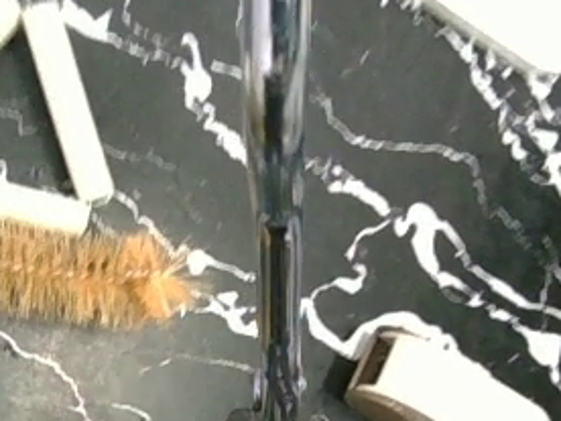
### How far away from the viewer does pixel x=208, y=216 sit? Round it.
That's 28 cm.

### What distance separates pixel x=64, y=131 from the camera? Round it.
25 cm from the camera.

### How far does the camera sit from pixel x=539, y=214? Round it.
The camera is 36 cm from pixel x=539, y=214.

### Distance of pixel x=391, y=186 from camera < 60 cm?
yep

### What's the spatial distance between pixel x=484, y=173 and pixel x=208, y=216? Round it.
Somewhere around 12 cm.

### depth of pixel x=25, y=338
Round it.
That's 25 cm.

